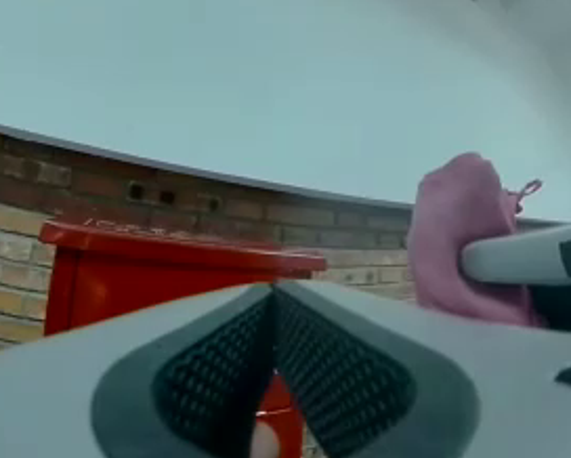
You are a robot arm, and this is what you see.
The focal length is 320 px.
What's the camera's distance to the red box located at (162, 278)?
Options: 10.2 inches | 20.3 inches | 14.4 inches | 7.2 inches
14.4 inches
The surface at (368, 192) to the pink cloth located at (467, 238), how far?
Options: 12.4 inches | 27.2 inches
27.2 inches
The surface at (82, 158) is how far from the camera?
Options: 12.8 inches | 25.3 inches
25.3 inches
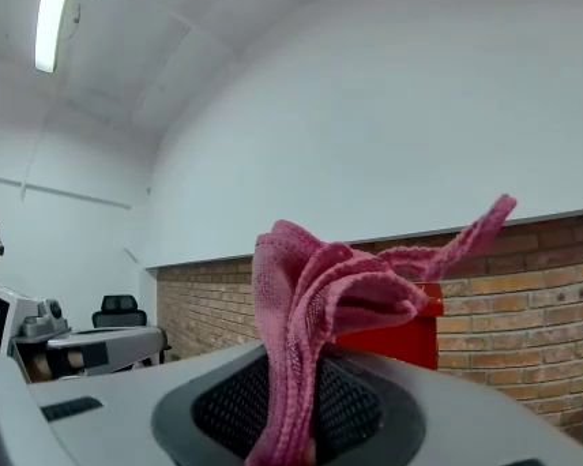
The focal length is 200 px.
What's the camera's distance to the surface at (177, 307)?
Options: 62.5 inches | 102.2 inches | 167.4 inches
62.5 inches
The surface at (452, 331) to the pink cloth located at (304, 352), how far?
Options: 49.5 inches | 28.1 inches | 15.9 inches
28.1 inches
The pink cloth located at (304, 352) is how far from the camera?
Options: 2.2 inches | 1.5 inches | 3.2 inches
3.2 inches
